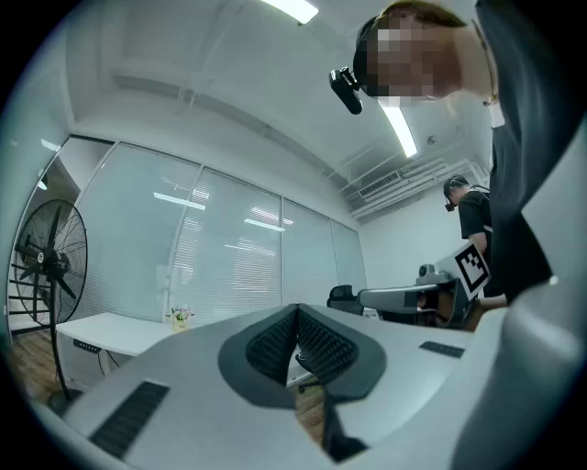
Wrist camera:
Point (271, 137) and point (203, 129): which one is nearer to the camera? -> point (203, 129)
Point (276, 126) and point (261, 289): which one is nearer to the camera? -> point (261, 289)
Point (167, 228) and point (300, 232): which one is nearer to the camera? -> point (167, 228)
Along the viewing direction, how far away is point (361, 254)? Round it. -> 2.8 metres
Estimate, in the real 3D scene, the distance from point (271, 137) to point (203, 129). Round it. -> 1.1 metres
